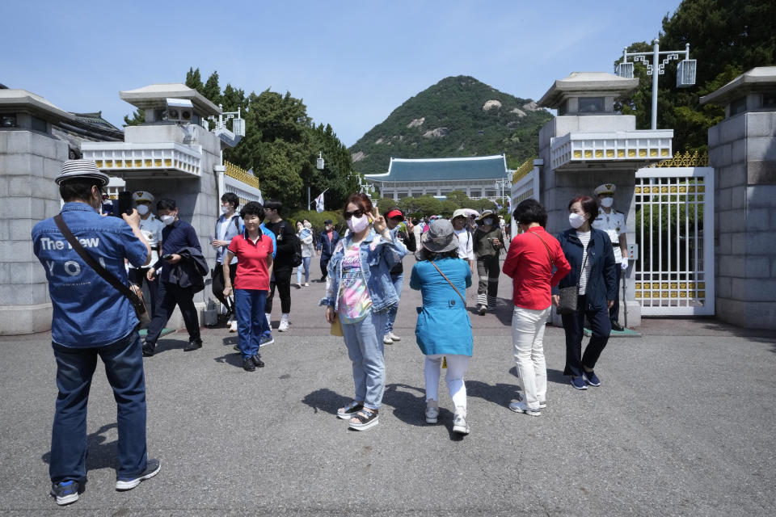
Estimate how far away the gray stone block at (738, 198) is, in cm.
795.7
